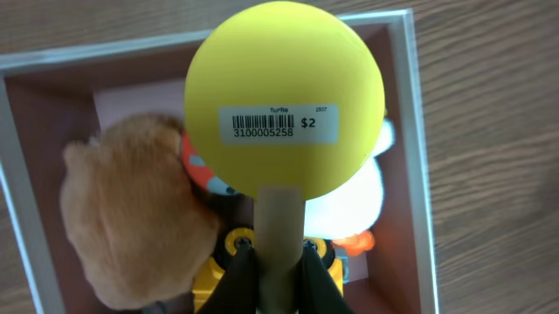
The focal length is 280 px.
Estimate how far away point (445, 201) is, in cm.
25.0
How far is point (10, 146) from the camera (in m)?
0.123
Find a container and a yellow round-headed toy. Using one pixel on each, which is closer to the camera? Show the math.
Container: at (416, 131), depth: about 14.7 cm
Yellow round-headed toy: at (284, 96), depth: about 7.6 cm
Depths: 7.6 < 14.7
Answer: yellow round-headed toy
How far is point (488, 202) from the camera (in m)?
0.256
